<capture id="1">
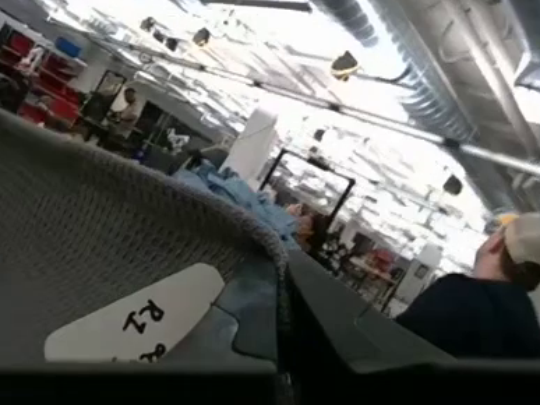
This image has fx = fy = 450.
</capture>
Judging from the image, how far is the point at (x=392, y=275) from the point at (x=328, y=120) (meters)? about 1.93 m
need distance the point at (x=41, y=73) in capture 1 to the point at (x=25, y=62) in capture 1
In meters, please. about 0.20 m
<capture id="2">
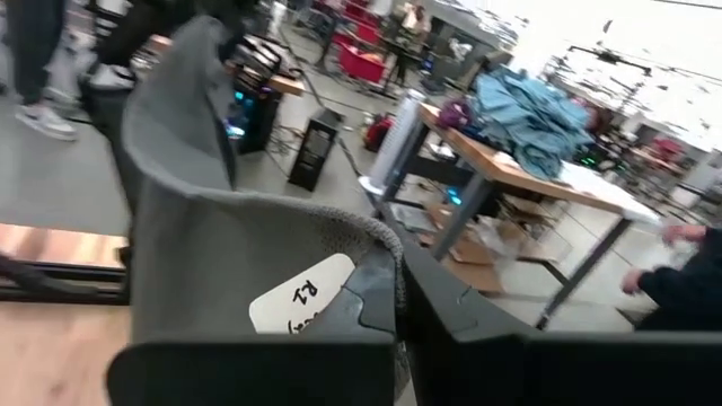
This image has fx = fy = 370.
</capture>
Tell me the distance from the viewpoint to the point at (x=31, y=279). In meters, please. about 0.59 m
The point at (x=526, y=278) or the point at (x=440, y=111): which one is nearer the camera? the point at (x=440, y=111)
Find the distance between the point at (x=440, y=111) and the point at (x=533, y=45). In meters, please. about 3.91 m
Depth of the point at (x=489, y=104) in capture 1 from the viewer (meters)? about 5.03 m
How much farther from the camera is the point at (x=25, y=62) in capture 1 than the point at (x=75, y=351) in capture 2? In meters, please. 4.15 m
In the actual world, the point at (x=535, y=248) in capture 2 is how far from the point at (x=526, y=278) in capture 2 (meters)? about 0.70 m
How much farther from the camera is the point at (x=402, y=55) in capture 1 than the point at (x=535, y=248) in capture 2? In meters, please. 1.97 m
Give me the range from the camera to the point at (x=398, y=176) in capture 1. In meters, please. about 5.31 m
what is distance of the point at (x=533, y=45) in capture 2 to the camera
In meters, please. about 4.85 m
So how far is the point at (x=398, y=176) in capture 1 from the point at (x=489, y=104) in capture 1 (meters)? about 1.20 m
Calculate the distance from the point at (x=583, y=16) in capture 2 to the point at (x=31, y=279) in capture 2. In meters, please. about 5.57 m
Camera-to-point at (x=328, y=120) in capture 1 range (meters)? about 5.45 m
